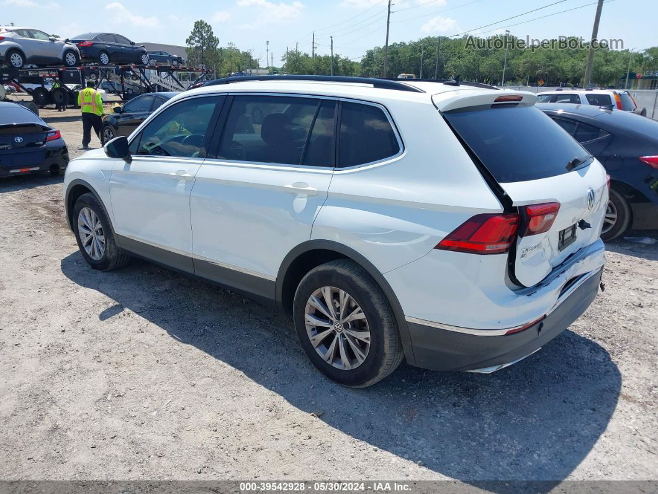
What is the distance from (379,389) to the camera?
11.1ft

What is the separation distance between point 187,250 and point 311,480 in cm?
225

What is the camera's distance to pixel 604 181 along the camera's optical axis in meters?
3.49

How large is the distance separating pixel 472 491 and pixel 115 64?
94.7 feet

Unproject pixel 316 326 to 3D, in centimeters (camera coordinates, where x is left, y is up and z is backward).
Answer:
(9, -53, -343)

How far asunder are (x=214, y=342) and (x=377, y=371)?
1483 millimetres

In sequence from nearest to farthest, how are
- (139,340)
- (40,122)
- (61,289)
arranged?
(139,340), (61,289), (40,122)

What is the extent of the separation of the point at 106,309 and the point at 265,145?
2177mm

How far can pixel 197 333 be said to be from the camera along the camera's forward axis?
13.6 feet

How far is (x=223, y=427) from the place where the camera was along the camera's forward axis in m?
3.04

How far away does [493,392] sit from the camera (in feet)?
11.0

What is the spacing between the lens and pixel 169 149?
14.5ft

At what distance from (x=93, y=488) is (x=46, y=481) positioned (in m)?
0.27

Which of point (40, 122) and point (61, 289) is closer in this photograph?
point (61, 289)

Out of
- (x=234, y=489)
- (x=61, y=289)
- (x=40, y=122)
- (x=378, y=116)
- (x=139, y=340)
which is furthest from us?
(x=40, y=122)

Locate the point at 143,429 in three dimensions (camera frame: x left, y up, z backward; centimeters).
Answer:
(110, -108, -303)

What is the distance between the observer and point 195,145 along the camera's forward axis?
13.8ft

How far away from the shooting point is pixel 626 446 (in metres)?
2.85

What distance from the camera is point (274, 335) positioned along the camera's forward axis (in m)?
4.13

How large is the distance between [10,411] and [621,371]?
4059mm

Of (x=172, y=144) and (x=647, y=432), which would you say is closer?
(x=647, y=432)

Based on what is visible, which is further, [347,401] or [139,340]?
[139,340]

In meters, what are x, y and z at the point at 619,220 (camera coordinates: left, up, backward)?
(-3.54, 0.32, -6.23)
